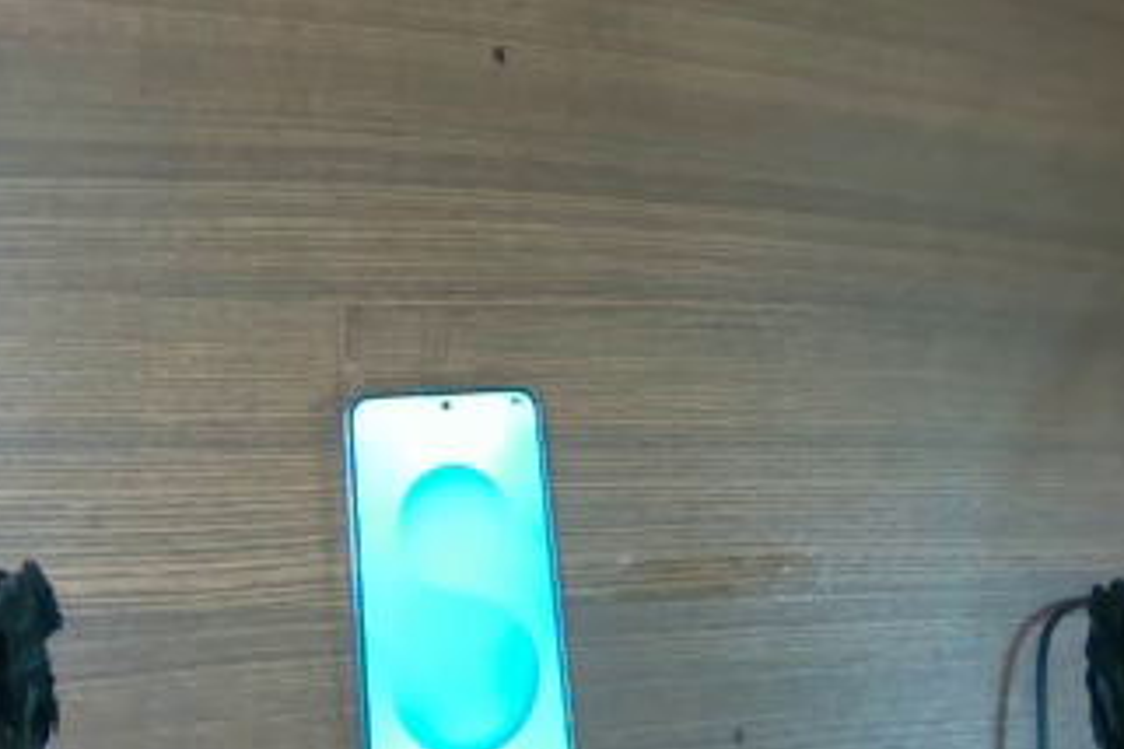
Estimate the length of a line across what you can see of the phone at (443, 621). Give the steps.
Actual size ≈ 6.9 cm
Endpoints: (359, 627), (562, 614)
Size in the image = sqrt((562 - 359)^2 + (627 - 614)^2) = 203 px
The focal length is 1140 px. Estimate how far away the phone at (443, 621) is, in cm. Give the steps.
Distance from the camera = focal length * actual size / size in the image = 1140 * 6.9 / 203 = 38.7 cm
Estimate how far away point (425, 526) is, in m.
0.382
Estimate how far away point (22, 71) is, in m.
0.387
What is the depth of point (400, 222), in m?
0.421
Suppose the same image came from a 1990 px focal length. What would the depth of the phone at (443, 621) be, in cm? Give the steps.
Distance from the camera = focal length * actual size / size in the image = 1990 * 6.9 / 203 = 67.6 cm
